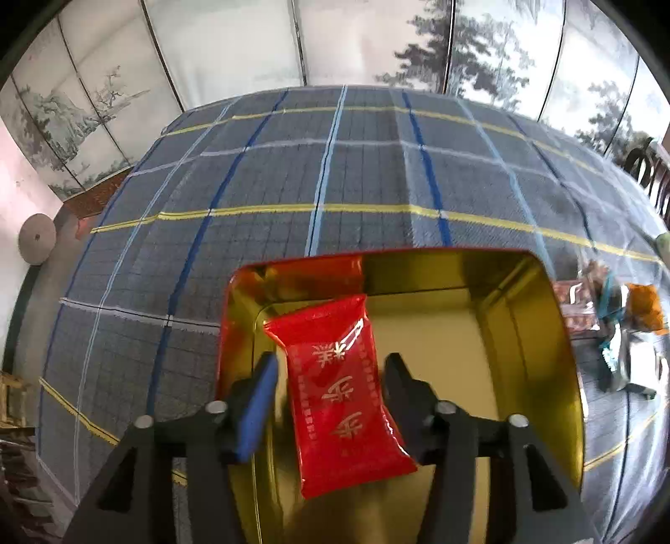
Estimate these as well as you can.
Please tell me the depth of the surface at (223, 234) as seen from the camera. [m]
The depth is 0.201 metres.
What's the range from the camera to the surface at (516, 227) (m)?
0.185 metres, roughly.
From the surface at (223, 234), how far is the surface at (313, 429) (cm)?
16.6 centimetres
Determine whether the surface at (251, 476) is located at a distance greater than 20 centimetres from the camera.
Nope.
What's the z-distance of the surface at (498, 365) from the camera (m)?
About 0.136 metres.
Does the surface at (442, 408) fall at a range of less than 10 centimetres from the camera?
Yep.
